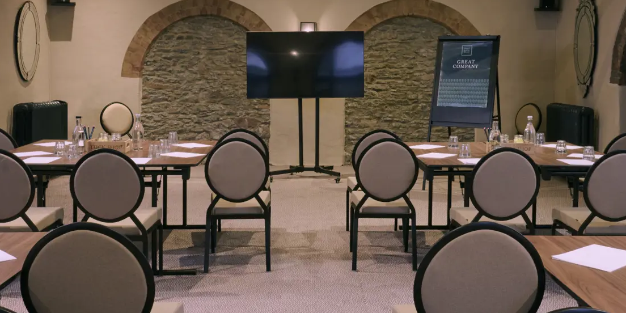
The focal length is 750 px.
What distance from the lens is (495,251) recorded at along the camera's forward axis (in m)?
2.15

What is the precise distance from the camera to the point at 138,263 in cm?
230

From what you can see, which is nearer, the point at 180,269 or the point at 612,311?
the point at 612,311

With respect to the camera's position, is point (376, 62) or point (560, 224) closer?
point (560, 224)

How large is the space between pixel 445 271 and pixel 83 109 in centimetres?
851

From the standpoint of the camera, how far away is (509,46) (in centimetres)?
988

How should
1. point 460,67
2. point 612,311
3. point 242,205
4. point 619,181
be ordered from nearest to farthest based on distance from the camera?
1. point 612,311
2. point 619,181
3. point 242,205
4. point 460,67

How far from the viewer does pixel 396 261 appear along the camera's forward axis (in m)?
5.18

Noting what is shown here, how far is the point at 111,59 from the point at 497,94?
496 cm

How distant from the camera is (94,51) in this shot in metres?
9.91

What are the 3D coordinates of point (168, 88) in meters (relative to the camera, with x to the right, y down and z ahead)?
(-1.93, -0.90, 10.15)

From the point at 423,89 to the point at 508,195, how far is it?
6115 millimetres

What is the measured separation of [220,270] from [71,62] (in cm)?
589

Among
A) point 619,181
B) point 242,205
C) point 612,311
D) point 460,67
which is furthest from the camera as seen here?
point 460,67

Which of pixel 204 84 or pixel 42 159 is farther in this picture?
pixel 204 84

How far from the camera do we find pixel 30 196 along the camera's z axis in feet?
13.8

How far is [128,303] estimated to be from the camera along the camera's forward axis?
90.5 inches

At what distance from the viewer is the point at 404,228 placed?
5396 millimetres

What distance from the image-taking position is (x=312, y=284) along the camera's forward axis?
15.2 feet

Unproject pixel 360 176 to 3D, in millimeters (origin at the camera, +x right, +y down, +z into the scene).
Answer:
(303, 129, 4816)

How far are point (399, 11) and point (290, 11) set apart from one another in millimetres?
1433

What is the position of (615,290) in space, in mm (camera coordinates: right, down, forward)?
(915, 404, 2245)

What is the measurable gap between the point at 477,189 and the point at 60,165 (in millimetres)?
2644
